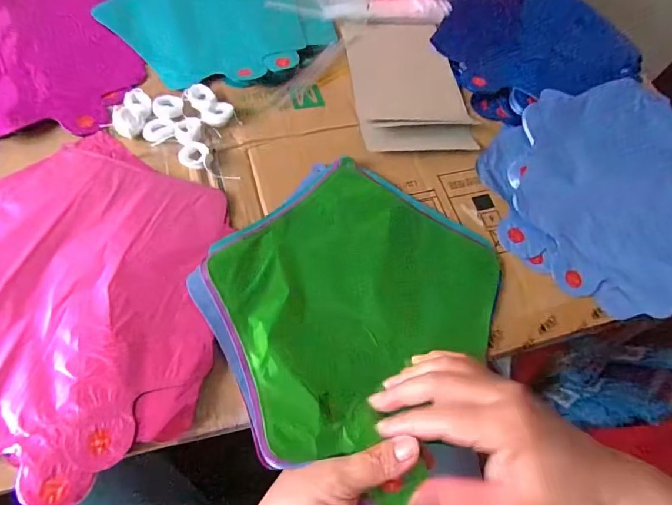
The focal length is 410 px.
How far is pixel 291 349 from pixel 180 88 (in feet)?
0.946

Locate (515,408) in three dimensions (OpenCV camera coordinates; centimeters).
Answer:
(10.0, 8.8, 24.4)

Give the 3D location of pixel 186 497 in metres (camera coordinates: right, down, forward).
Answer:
(-0.185, 0.299, 0.488)

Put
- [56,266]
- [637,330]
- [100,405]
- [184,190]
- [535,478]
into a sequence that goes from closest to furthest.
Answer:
1. [535,478]
2. [100,405]
3. [56,266]
4. [184,190]
5. [637,330]

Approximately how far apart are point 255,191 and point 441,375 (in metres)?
0.217

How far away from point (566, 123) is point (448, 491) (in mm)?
381

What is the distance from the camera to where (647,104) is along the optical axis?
0.488 m

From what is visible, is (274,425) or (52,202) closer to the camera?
(274,425)

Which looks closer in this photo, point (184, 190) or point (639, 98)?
point (184, 190)

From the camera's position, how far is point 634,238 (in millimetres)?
409

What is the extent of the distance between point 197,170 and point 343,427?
0.252 meters

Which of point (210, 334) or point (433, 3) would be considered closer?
point (210, 334)

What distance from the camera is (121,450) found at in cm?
25.7

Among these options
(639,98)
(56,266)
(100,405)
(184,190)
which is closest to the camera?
(100,405)

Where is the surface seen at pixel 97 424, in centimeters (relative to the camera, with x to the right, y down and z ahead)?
(-16.0, 11.4, 26.0)

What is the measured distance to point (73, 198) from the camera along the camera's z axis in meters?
0.330

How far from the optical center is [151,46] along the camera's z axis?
16.90 inches

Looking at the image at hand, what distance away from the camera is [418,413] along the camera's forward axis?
10.52 inches

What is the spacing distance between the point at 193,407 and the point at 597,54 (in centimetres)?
57.1

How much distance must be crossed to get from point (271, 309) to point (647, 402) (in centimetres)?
52.7

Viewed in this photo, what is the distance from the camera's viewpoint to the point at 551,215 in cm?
39.8

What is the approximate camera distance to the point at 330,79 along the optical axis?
1.439 feet

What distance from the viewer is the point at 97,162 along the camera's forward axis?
352 mm
